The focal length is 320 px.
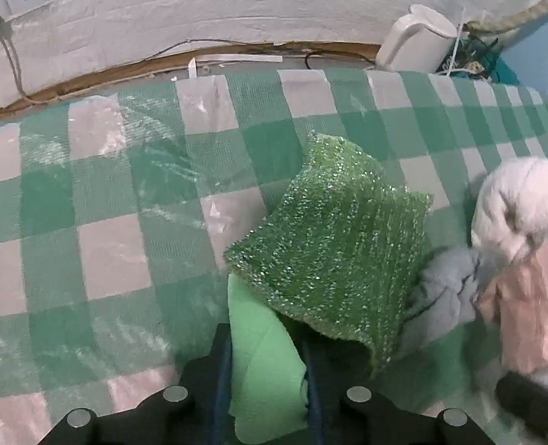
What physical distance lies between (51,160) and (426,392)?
224 millimetres

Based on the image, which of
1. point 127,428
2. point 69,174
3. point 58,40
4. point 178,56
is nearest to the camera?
point 127,428

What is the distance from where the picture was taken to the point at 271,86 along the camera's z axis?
169mm

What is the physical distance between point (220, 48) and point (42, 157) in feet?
2.178

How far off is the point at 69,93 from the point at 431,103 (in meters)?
0.750

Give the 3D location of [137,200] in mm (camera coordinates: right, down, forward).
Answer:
(-62, -11, 138)

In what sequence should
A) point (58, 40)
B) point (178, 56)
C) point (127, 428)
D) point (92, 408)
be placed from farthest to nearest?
point (178, 56) > point (58, 40) > point (92, 408) > point (127, 428)

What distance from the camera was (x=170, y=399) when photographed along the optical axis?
70 mm

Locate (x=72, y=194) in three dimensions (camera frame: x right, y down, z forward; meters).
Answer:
(-0.094, -0.015, 0.129)

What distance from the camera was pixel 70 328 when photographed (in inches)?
4.25

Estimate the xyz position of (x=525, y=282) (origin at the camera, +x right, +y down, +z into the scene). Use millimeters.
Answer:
(101, 21, 98)

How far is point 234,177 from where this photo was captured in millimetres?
153

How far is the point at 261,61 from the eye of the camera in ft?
2.342

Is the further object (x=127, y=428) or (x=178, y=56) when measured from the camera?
(x=178, y=56)

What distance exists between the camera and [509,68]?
0.759m

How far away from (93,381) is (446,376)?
173mm

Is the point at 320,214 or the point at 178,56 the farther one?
the point at 178,56

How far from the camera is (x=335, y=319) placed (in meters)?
0.104

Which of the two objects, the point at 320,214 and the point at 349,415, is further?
the point at 320,214

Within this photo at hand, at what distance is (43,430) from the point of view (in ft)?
0.272

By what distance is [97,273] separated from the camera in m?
0.121

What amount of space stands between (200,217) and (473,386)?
6.98 inches

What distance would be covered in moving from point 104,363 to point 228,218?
0.084 meters
